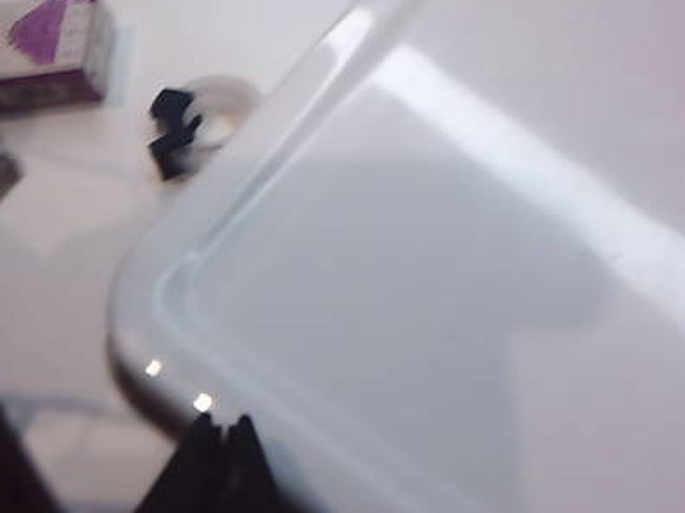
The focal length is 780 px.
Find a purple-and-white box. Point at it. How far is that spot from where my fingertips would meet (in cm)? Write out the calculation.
Where the fingertips would meet: at (227, 448), depth ≈ 9.6 cm
Purple-and-white box: at (32, 54), depth ≈ 36.4 cm
Forward = object depth − fingertip depth = 36.4 − 9.6 = 26.8 cm
Right of the fingertips ≈ -11.5 cm
Down from the fingertips ≈ -7.8 cm
Straight-line distance = √(forward² + right² + down²) = √(26.8² + (-11.5)² + (-7.8)²) = 30.2 cm
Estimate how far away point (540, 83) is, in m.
0.16
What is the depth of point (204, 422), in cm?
9.3
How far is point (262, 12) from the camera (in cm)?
39.5
